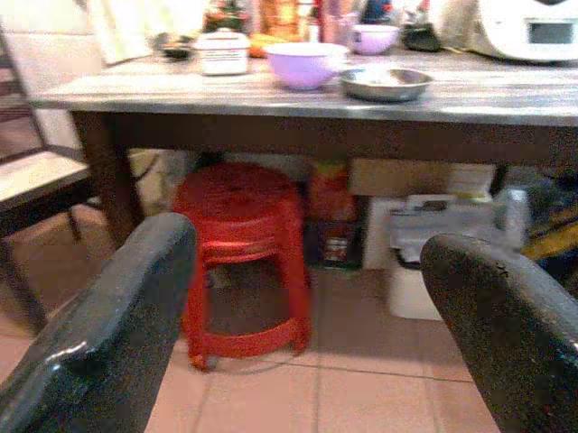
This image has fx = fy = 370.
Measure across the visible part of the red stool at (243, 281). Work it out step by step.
Physical size ≈ 49.2 cm
Endpoints: (233, 162), (250, 356)
Size in pixels = √((250 - 233)² + (356 - 162)²) = 195 px
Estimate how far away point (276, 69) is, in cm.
61.6
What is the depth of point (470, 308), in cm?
8.2
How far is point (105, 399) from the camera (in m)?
0.059
